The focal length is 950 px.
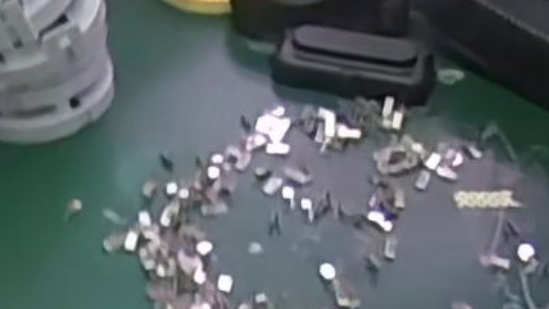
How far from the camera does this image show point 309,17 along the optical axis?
0.656m

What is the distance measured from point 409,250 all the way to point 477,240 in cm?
4.1

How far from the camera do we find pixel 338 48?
2.084 ft

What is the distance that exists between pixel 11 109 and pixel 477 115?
0.983ft

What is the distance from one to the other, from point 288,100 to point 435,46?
4.88 inches

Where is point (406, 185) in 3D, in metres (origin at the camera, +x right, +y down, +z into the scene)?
(0.080, 0.019, 0.575)

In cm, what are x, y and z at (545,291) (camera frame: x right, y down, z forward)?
(14.7, 7.4, 51.8)

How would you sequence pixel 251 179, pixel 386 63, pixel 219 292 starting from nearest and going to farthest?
1. pixel 219 292
2. pixel 251 179
3. pixel 386 63

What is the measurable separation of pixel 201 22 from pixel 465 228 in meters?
0.263

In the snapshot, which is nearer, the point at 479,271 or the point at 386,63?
the point at 479,271

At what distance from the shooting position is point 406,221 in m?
0.553

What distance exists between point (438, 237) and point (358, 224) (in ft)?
0.151

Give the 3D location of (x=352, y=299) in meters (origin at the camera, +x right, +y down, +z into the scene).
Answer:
(0.042, 0.077, 0.506)

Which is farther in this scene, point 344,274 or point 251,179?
point 251,179

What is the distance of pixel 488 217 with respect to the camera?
0.556 m

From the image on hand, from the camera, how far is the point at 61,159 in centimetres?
58.1

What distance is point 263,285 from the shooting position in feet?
1.662

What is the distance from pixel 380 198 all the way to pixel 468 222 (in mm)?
53

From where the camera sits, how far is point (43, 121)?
1.915 ft

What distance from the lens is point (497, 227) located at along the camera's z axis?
55.2 centimetres

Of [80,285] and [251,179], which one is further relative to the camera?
[251,179]

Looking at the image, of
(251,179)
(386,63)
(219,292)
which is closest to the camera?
(219,292)

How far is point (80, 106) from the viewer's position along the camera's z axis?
59.4cm
